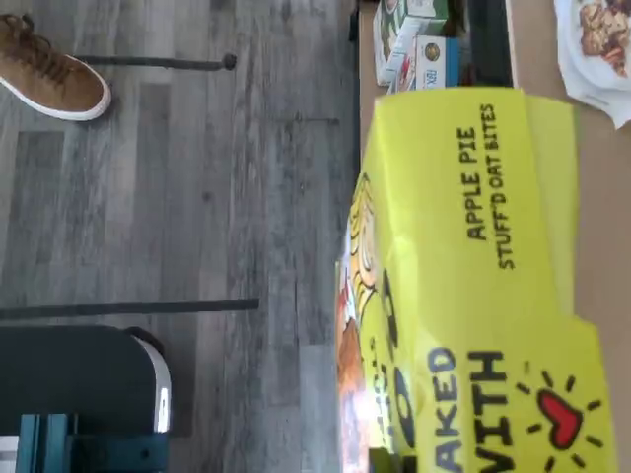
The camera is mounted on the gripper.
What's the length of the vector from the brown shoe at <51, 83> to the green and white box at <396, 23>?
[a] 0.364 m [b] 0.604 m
[b] 0.604 m
